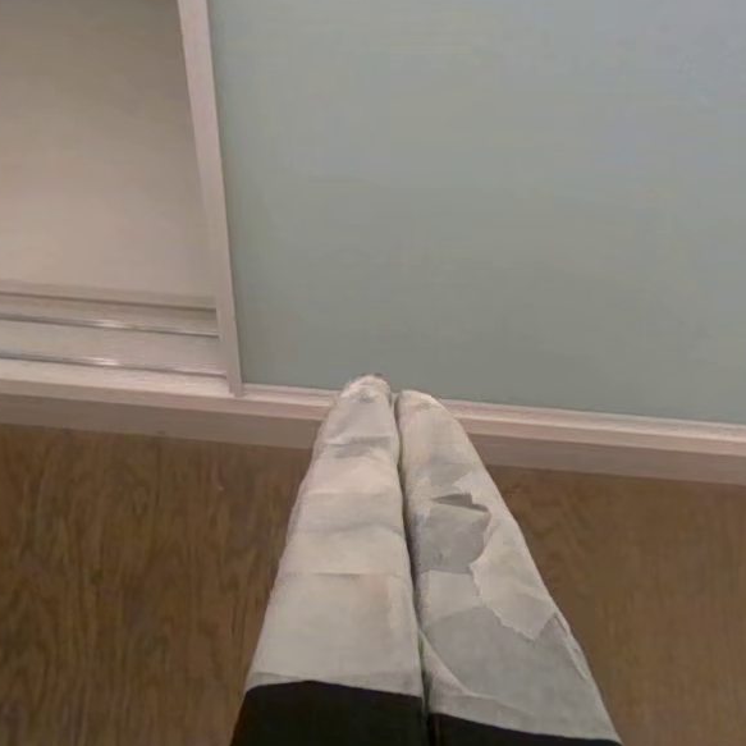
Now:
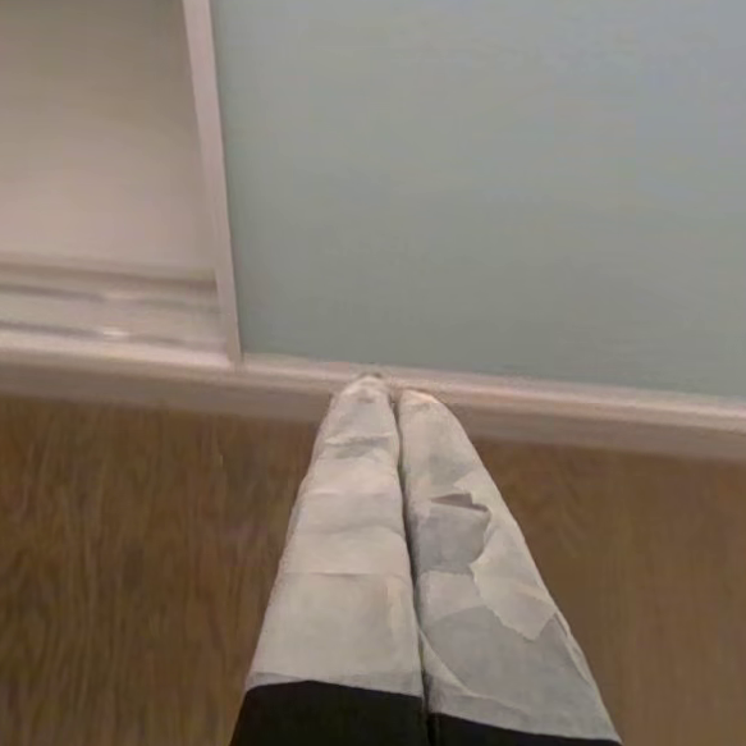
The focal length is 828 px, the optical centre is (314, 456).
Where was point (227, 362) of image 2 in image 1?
[227, 391]
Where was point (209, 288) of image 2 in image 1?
[208, 313]
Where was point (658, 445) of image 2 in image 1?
[664, 470]
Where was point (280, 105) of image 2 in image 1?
[281, 142]
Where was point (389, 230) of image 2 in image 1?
[393, 264]
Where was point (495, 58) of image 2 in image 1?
[503, 95]
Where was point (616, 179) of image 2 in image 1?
[625, 213]
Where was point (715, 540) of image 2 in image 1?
[724, 566]
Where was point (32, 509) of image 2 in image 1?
[30, 542]
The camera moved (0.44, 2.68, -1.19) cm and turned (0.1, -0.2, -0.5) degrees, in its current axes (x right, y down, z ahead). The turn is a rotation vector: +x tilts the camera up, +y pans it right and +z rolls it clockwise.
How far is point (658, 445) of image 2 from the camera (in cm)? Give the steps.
Match in image 1: (664, 470)
Lens distortion: small
Without the rotation = (664, 470) rotated by (-0.1, 0.2, 0.5) degrees = (667, 475)
Parallax in y = 475 − 445 = 30 px
Pixels from centre = 475 − 456 = 19 px
Depth = (focal length × move down − pixels from centre × move ahead) / parallax = (828 × 2.68 − 19 × (-1.19)) / 30 = (2219.04 − (-22.61)) / 30 = 2241.65 / 30 = 74.7 cm
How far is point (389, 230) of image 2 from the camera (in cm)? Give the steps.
Match in image 1: (393, 264)
Lens distortion: small
Without the rotation = (393, 264) rotated by (-0.1, 0.2, 0.5) degrees = (398, 266)
Parallax in y = 266 − 230 = 36 px
Pixels from centre = 266 − 456 = -190 px
Depth = (focal length × move down − pixels from centre × move ahead) / parallax = (828 × 2.68 − (-190) × (-1.19)) / 36 = (2219.04 − 226.1) / 36 = 1992.94 / 36 = 55.4 cm
